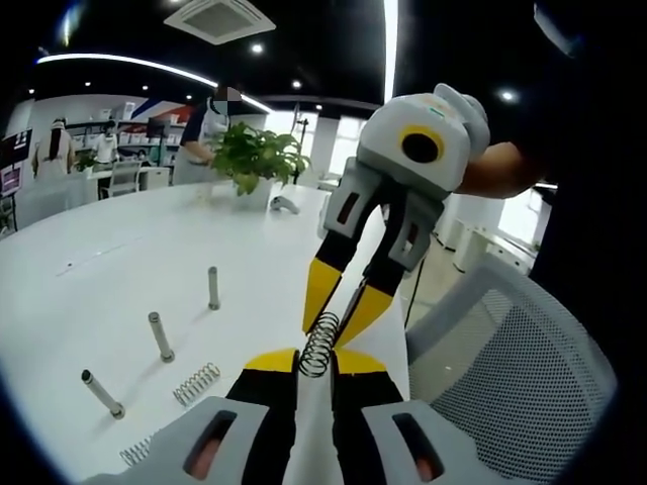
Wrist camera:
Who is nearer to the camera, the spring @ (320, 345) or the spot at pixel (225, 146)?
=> It's the spring @ (320, 345).
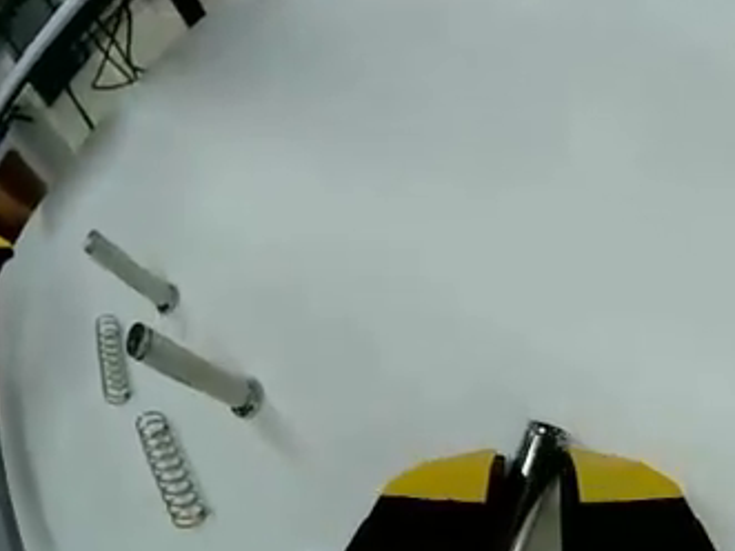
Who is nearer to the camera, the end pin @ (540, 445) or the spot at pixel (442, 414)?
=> It's the end pin @ (540, 445).
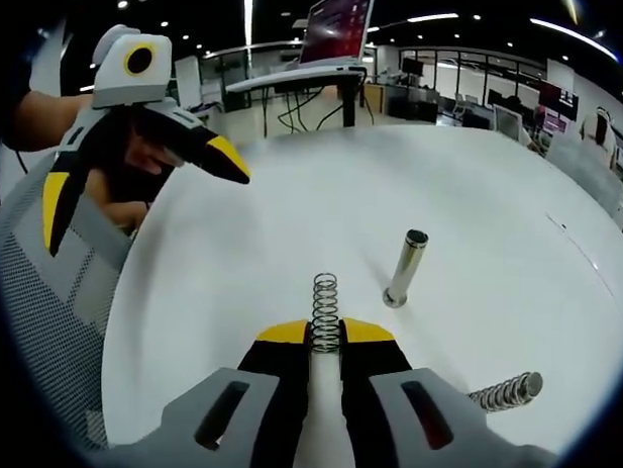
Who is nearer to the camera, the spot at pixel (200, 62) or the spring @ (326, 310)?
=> It's the spring @ (326, 310).
